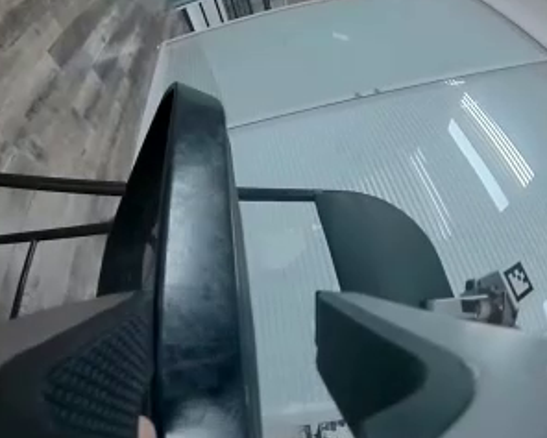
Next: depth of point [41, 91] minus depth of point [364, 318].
0.547 m.
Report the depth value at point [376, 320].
0.076 m.
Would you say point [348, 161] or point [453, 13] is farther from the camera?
Point [453, 13].
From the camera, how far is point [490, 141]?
0.921 m.
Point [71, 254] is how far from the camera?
0.749 m.
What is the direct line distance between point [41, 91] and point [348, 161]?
1.079 m.
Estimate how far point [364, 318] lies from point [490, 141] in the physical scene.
1.211 m.
